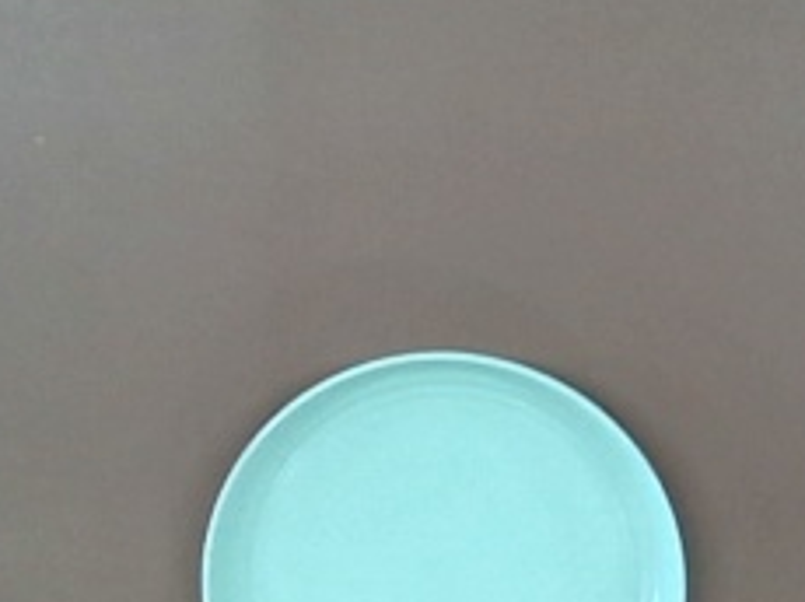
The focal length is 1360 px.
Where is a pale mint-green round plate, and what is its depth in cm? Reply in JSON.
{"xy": [446, 544], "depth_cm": 57.1}
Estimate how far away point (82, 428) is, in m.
0.574
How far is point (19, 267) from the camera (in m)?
0.564
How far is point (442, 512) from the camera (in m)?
0.569
